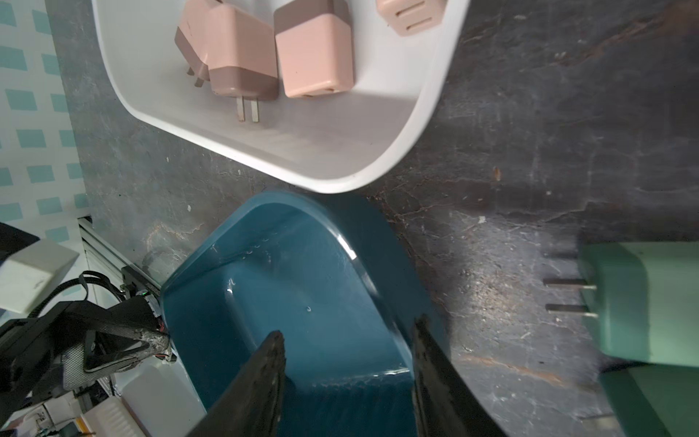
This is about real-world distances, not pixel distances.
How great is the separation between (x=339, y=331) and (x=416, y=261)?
3.77 inches

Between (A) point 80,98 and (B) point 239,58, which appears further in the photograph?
(A) point 80,98

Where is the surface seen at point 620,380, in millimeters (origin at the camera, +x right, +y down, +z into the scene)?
(134, 75, 118)

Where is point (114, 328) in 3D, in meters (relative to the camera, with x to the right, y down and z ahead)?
(-0.202, 0.094, 0.214)

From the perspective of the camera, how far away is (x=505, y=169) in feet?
0.425

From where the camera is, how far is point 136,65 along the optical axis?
195 millimetres

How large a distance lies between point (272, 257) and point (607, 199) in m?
0.228

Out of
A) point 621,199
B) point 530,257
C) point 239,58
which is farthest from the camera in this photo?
point 239,58

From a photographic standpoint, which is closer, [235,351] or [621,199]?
[621,199]

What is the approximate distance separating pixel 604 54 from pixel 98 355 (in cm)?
38.9

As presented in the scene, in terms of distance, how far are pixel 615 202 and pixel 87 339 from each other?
0.370 m

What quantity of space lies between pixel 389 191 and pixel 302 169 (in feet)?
0.225

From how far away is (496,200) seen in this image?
0.135m

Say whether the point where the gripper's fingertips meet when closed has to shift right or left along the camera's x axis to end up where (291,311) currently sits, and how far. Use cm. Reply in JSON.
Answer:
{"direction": "left", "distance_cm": 5.1}

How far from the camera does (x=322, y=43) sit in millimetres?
135

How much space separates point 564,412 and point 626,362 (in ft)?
0.148

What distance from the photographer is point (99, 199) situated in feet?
1.411

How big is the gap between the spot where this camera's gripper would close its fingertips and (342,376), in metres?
0.153

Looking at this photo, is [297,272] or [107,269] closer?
[297,272]

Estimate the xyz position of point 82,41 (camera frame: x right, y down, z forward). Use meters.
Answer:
(-0.357, -0.218, 0.332)

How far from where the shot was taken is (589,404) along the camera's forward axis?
13.5 centimetres

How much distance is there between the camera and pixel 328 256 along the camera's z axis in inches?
7.78

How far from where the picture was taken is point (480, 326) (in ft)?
0.507

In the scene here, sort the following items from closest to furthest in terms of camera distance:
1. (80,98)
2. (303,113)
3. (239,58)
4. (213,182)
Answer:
(239,58) < (303,113) < (213,182) < (80,98)

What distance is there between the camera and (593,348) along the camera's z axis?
0.128 m

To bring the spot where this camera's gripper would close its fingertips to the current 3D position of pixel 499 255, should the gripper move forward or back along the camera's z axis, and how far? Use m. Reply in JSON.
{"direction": "forward", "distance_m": 0.045}

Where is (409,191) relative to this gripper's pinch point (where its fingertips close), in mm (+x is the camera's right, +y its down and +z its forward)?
(41, -64, 62)
